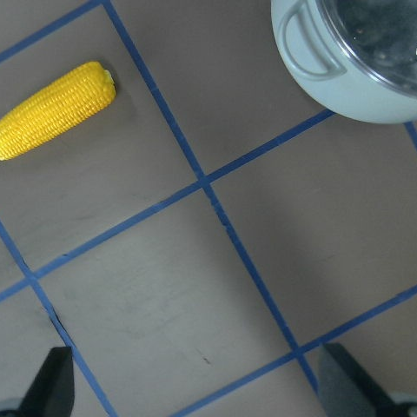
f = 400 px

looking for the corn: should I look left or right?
Left
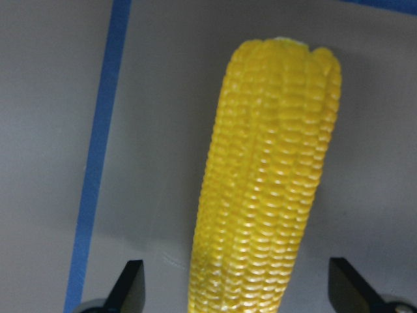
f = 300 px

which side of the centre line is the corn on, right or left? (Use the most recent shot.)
Right
